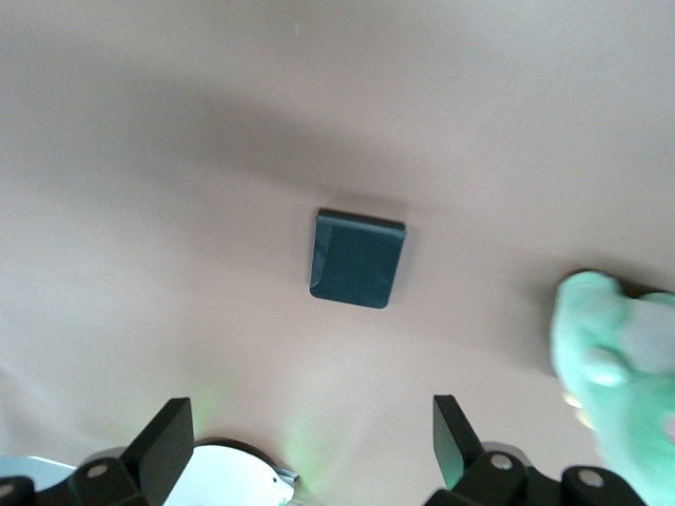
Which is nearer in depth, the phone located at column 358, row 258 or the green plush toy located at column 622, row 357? The green plush toy.
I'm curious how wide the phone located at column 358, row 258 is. Approx. 7.0 centimeters.
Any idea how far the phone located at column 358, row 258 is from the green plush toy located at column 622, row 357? Approx. 19.2 centimeters.
